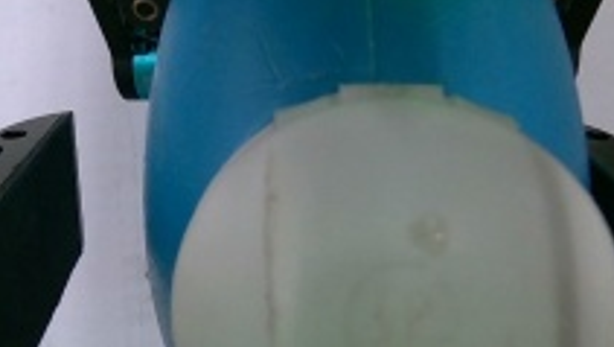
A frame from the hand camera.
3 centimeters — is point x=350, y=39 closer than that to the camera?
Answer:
No.
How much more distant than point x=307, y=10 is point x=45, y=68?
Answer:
29.0 centimeters.
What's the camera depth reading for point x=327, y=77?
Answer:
6.4 centimeters.
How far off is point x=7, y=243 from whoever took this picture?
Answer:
7.8 centimeters.
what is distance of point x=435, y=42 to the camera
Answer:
6.6 centimeters.
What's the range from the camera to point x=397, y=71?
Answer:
6.5 centimeters.
